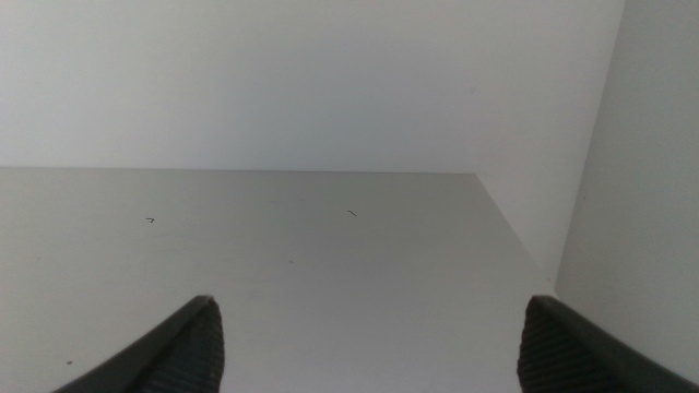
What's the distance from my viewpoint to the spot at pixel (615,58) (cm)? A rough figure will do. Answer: 60 cm
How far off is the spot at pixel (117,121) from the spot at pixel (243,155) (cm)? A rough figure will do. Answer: 16 cm
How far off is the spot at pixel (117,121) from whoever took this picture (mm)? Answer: 626 mm
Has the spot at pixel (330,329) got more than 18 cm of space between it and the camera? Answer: yes
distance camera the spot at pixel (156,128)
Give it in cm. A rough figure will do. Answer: 63 cm
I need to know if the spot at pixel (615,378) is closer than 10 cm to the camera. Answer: yes
